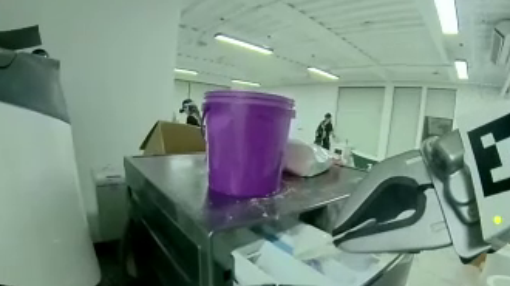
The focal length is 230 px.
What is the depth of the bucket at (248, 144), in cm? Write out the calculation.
Physical span ≈ 13.4 cm
Opposite edges: (206, 146), (286, 146)
Span in the image = 286 - 206 = 80 px
Distance from the camera = focal length · physical span / span in the image = 230 · 13.4 / 80 = 38.5 cm
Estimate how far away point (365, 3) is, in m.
2.458
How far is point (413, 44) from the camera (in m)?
3.259
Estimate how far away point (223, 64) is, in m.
4.644
